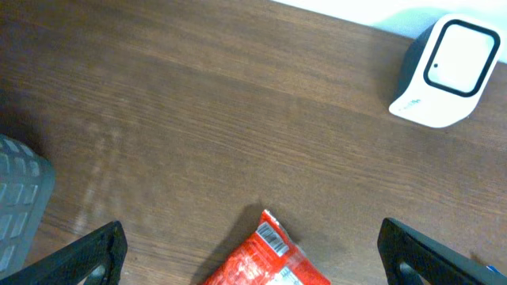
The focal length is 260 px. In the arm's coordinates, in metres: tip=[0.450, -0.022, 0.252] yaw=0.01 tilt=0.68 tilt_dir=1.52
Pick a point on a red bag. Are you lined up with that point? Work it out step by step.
Red bag: at (268, 261)
Going straight down, the gripper lands at: (243, 210)
Gap right in the image ≈ 0.029 m
Gap up in the image ≈ -0.056 m
Image right, in the arm's axes = (cos(yaw), sin(yaw)) = (cos(0.01), sin(0.01)) = (1.000, 0.010)
Image up, in the arm's axes = (-sin(yaw), cos(yaw)) = (-0.010, 1.000)
Move = gap right × image right + gap up × image up = 0.029 × (1.000, 0.010) + (-0.056) × (-0.010, 1.000) = (0.030, -0.056) m
Goal = tip + move = (0.450, -0.022) + (0.030, -0.056) = (0.480, -0.078) m
Distance to move = √(0.030² + (-0.056)²) = 0.064 m
Lined up (within 0.02 m)? 0.064 ≥ 0.02, so no
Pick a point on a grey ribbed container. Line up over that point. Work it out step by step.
Grey ribbed container: at (27, 171)
Going straight down, the gripper lands at: (243, 210)
Gap right in the image ≈ -0.245 m
Gap up in the image ≈ 0.041 m
Image right, in the arm's axes = (cos(yaw), sin(yaw)) = (cos(0.01), sin(0.01)) = (1.000, 0.010)
Image up, in the arm's axes = (-sin(yaw), cos(yaw)) = (-0.010, 1.000)
Move = gap right × image right + gap up × image up = -0.245 × (1.000, 0.010) + 0.041 × (-0.010, 1.000) = (-0.245, 0.039) m
Goal = tip + move = (0.450, -0.022) + (-0.245, 0.039) = (0.205, 0.017) m
Distance to move = √((-0.245)² + 0.039²) = 0.248 m
Lined up before the move (within 0.02 m)? 0.248 ≥ 0.02, so no
